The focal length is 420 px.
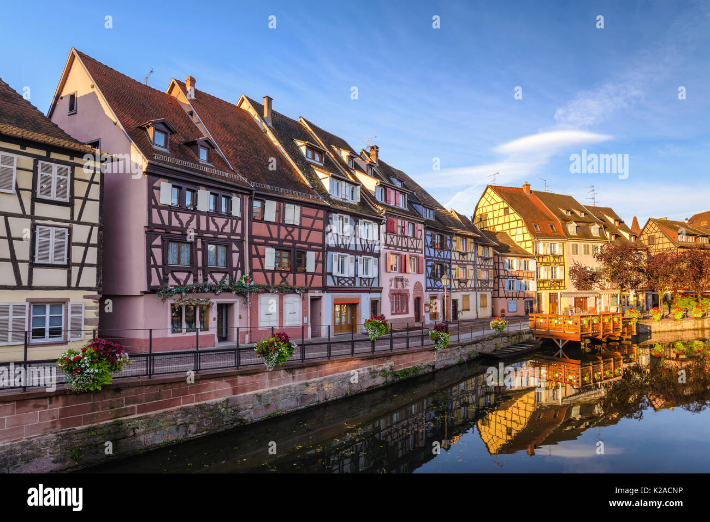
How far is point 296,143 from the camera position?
27.5 m

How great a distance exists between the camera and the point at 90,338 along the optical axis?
15.3 metres

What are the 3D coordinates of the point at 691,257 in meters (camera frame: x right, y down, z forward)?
(33.65, -0.35, 42.41)

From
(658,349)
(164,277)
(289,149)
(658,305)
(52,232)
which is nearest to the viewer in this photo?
(52,232)

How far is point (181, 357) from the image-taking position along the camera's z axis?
13.1m

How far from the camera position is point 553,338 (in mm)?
30484

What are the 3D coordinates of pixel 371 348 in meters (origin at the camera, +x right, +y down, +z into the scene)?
(0.76, 3.97, 19.34)

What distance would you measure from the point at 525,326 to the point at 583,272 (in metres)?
14.0

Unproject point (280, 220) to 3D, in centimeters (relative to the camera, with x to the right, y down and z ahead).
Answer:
(-389, -214, 2233)

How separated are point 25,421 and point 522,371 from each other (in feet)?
74.4

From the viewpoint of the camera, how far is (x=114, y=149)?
59.7 ft

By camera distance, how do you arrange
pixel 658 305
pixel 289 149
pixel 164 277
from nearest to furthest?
pixel 164 277
pixel 289 149
pixel 658 305

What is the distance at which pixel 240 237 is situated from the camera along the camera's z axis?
20391mm

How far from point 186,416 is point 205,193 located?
34.0 feet

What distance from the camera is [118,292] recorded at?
17750 millimetres

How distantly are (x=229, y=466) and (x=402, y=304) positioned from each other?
861 inches

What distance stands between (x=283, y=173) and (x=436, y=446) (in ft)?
54.7

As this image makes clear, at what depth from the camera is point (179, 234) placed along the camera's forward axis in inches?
716

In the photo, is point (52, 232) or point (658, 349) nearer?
point (52, 232)

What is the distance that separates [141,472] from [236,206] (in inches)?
500

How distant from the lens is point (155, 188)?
17516mm
